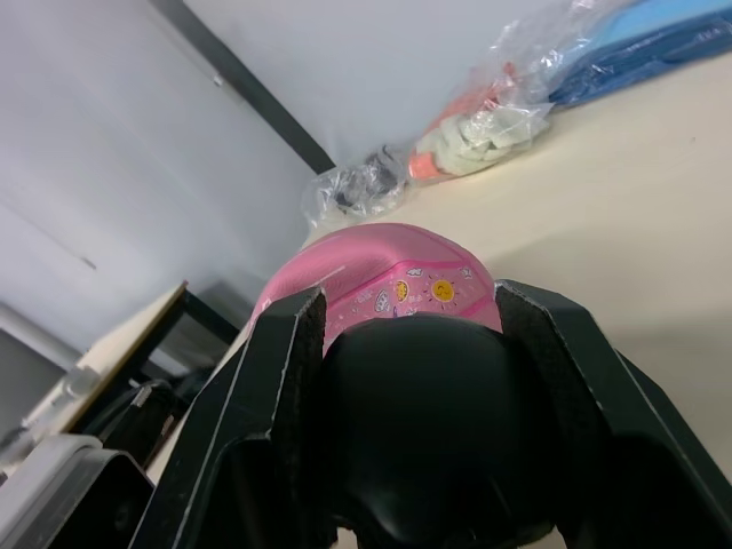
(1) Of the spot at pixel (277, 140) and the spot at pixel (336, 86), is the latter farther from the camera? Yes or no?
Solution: No
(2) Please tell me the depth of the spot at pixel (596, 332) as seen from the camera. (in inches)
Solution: ~2.6 inches
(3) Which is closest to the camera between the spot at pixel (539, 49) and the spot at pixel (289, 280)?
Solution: The spot at pixel (289, 280)
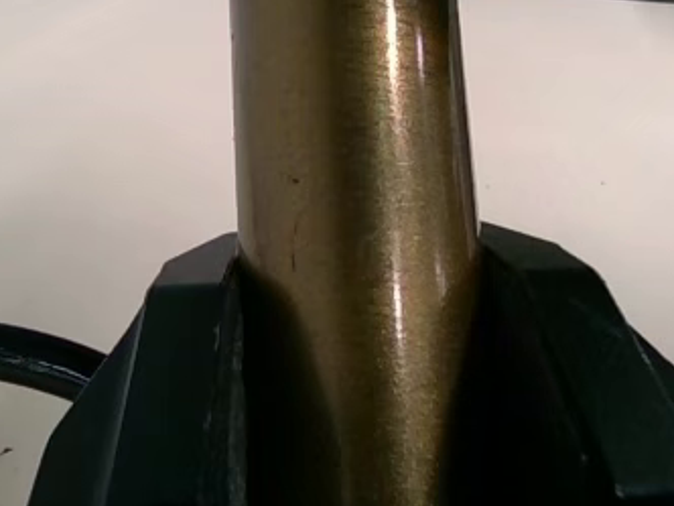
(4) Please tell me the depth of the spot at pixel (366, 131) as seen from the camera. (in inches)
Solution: ~3.1 inches
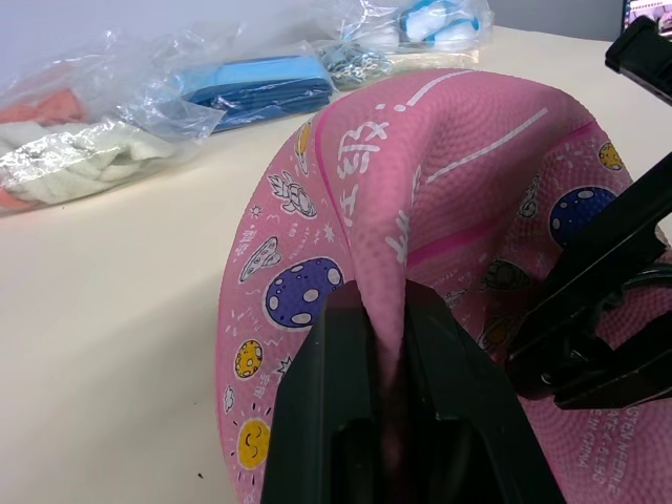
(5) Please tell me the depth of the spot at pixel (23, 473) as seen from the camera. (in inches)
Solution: ~7.4 inches
